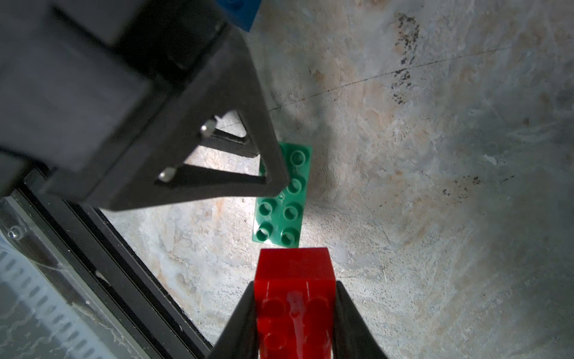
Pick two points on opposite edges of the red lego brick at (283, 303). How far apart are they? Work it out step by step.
Physical size ≈ 3.0 cm
Endpoints: (256, 303), (334, 303)
Size in pixels = 334 − 256 = 78 px
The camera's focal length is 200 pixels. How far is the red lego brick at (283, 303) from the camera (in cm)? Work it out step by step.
Depth = focal length × physical size ÷ size in pixels = 200 × 3.0 ÷ 78 = 7.7 cm
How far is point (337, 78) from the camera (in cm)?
15.2
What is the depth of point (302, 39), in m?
0.150
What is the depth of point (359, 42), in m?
0.147
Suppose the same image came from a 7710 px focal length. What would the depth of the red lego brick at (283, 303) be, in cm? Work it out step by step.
Depth = focal length × physical size ÷ size in pixels = 7710 × 3.0 ÷ 78 = 296.5 cm
